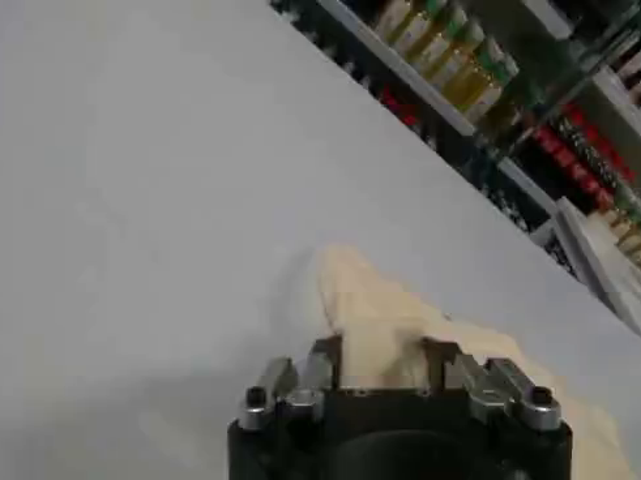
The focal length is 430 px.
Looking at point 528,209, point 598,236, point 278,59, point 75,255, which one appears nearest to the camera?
point 75,255

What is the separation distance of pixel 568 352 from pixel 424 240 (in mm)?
224

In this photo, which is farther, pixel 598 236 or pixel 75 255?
pixel 598 236

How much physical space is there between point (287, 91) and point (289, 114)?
3.9 cm

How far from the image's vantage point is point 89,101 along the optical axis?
0.232m

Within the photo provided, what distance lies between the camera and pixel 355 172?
38.4 centimetres

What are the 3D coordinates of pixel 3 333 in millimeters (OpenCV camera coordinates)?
(-99, 29, 143)

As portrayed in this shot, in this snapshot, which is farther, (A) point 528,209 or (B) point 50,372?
(A) point 528,209

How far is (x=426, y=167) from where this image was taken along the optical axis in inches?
20.35

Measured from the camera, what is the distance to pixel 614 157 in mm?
1338

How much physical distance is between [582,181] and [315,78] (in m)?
1.229

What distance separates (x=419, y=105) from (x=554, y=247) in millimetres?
655

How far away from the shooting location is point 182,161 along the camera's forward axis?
0.812ft

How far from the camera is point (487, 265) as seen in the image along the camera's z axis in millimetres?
451

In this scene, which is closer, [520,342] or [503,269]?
[520,342]

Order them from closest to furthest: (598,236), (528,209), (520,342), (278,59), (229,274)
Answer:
(229,274) < (520,342) < (278,59) < (598,236) < (528,209)

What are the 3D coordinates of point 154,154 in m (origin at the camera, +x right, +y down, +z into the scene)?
(-0.087, -0.045, 0.237)

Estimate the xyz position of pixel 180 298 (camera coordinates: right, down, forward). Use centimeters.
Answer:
(-5.9, 2.5, 19.1)

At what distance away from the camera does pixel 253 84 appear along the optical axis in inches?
14.34

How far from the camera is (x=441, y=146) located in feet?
4.750

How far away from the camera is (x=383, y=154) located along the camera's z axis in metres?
0.454

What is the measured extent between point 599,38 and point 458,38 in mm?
359

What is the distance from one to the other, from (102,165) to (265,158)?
0.116 m
